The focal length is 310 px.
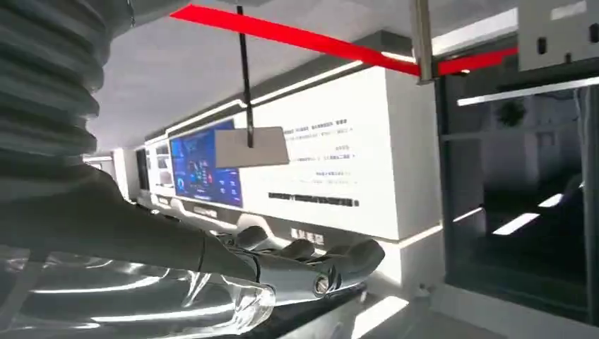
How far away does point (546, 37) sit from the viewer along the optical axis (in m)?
0.797

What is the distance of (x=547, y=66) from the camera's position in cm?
79.2

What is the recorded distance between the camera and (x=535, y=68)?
0.808 m

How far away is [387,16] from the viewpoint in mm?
2383

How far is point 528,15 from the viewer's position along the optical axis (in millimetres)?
818

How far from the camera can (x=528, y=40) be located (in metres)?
0.819

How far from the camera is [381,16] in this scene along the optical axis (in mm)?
2375

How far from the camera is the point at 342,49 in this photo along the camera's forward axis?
91.3 cm
